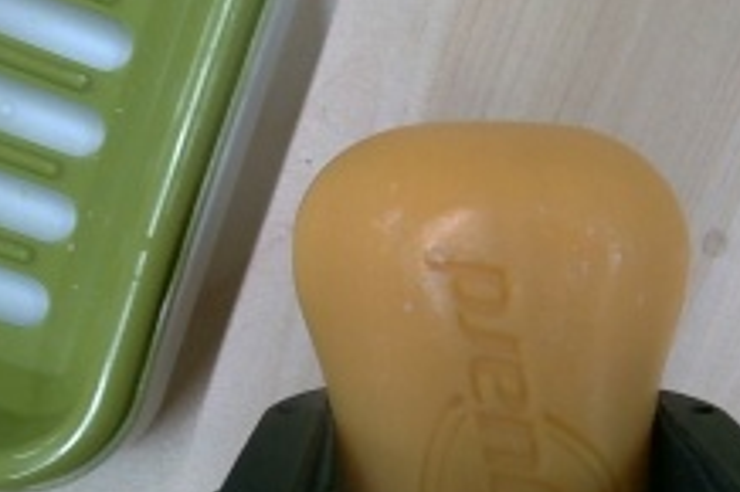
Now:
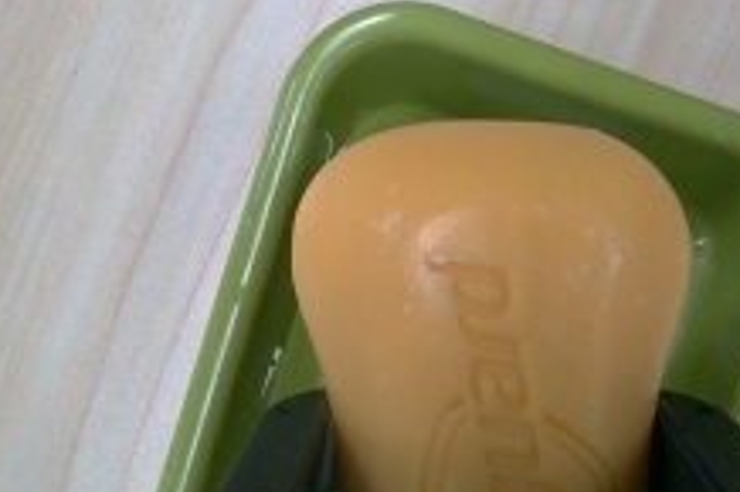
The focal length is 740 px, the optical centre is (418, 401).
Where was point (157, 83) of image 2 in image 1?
out of view
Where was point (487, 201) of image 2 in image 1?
moved
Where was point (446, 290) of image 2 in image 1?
moved
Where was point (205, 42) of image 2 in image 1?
out of view
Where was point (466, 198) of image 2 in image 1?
moved
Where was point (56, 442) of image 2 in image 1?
out of view
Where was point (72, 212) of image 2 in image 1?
out of view
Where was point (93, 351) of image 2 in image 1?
out of view
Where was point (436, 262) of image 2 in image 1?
moved
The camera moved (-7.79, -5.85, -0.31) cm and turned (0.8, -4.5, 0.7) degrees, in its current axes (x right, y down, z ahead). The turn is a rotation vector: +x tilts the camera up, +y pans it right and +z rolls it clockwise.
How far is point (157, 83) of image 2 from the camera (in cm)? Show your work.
Same point in image 1: out of view, so can't triangulate
Depth by eye ≈ 15.1 cm
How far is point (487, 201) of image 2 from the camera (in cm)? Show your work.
Same point in image 1: it moved, so can't triangulate
Depth by eye ≈ 8.0 cm
